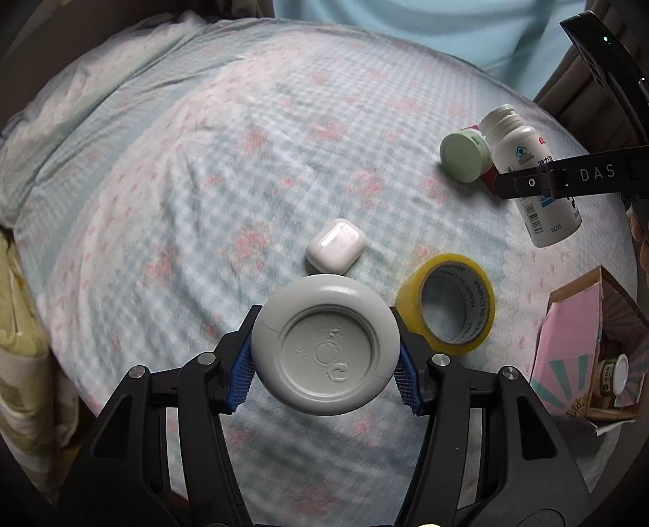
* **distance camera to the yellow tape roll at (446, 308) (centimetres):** 23.2
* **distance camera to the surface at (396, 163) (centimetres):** 30.1
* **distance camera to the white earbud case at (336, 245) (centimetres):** 23.4
